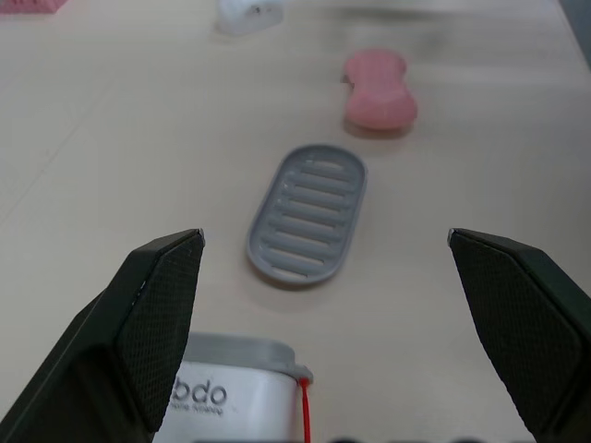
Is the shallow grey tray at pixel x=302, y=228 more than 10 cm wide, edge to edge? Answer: No
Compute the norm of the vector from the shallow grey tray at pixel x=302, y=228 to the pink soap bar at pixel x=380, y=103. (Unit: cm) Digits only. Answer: 11.0
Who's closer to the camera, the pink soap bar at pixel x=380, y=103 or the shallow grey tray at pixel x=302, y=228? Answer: shallow grey tray
